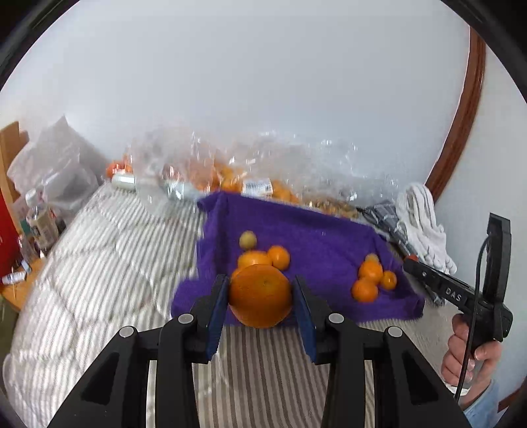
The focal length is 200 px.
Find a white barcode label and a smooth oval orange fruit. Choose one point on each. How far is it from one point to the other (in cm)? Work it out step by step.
White barcode label: at (260, 188), depth ~ 39.7 cm
Smooth oval orange fruit: at (249, 257), depth ~ 23.8 cm
Offset across the image ~ 11.5 cm
Depth offset = 39.7 - 23.8 = 15.9 cm
Total distance = sqrt(offset across the image**2 + depth offset**2) = sqrt(11.5**2 + 15.9**2) = 19.6 cm
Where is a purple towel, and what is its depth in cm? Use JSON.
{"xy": [328, 249], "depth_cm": 34.1}
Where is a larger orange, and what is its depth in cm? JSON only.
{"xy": [260, 298], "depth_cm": 10.4}
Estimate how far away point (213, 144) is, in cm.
41.3
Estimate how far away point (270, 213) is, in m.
0.347
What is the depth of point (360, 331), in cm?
6.7
